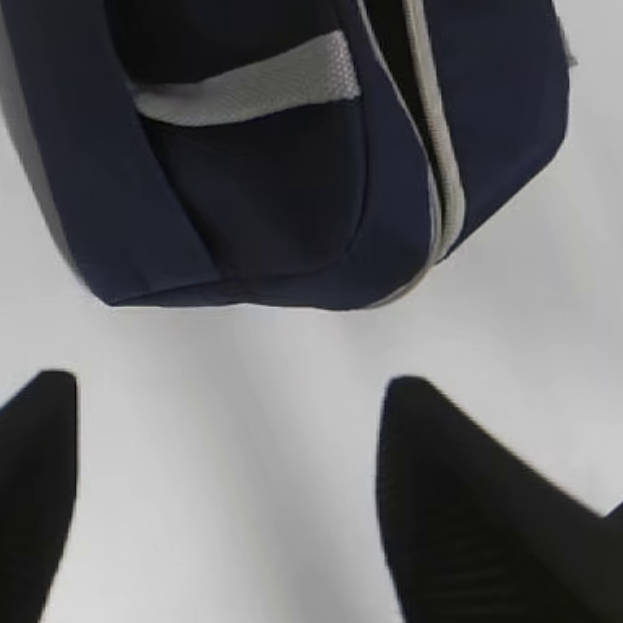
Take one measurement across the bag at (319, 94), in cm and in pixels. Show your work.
Real span ≈ 24.2 cm
Endpoints: (25, 94), (567, 94)
Apparent span = 567 − 25 = 542 px
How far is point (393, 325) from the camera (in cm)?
50.2
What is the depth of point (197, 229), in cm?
31.6
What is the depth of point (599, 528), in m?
0.08
